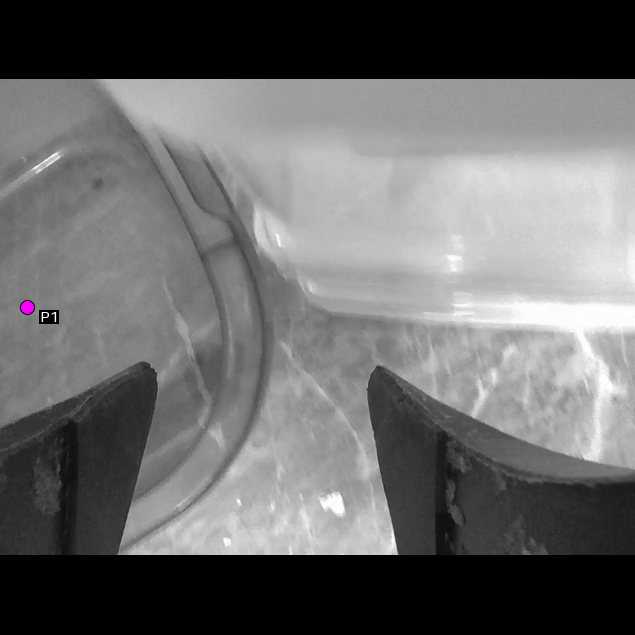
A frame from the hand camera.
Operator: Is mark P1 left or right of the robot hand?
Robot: left
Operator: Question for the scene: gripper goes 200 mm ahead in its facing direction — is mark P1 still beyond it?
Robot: Nope.
